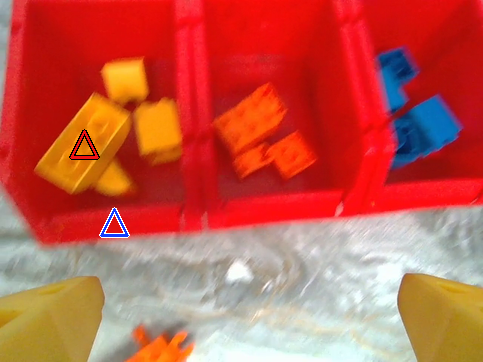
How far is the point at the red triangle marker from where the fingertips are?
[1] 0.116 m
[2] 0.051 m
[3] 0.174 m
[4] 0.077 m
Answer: 3
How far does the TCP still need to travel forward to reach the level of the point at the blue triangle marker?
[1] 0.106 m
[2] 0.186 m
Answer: 1
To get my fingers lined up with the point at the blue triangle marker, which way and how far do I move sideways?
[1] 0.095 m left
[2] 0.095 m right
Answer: 1
